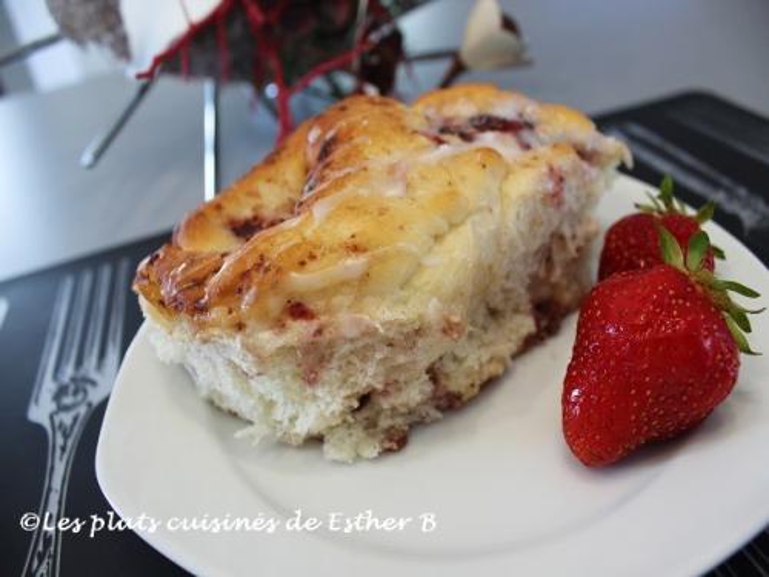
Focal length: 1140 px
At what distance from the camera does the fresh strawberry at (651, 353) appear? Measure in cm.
Maybe 19.9cm.
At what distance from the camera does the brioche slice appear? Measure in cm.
Maybe 21.0cm.
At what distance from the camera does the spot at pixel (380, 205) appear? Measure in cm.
Maybe 21.8cm.
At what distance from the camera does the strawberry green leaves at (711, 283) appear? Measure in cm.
Maybe 20.4cm.
